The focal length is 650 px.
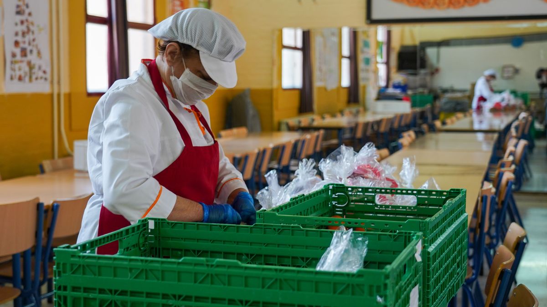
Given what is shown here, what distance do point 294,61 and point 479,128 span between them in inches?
125

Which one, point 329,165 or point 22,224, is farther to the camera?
point 22,224

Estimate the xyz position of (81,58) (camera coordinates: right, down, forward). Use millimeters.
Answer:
(-1788, -887, 6082)

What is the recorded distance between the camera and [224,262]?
1086 mm

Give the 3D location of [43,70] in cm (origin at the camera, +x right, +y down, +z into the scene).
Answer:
(-199, -72, 567)

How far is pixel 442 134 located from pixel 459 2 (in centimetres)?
201

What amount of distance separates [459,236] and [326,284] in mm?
803

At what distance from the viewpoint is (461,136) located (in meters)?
6.99

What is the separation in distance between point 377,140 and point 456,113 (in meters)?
1.15

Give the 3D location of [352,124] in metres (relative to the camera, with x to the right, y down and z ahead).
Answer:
(1.04, -0.39, 8.64)

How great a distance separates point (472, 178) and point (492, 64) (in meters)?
4.71

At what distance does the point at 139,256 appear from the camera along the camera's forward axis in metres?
1.39

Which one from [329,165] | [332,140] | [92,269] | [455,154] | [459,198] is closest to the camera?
[92,269]

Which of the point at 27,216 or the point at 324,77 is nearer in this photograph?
the point at 27,216

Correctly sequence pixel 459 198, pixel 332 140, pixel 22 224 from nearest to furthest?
pixel 459 198, pixel 22 224, pixel 332 140

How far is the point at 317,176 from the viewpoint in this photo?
8.68 ft

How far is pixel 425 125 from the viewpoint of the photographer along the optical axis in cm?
864

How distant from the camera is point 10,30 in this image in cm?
525

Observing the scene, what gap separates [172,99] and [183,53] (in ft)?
0.50

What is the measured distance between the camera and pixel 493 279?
2379 mm

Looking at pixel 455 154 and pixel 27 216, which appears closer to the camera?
pixel 27 216

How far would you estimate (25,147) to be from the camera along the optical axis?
18.1ft

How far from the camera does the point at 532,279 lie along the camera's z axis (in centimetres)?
442
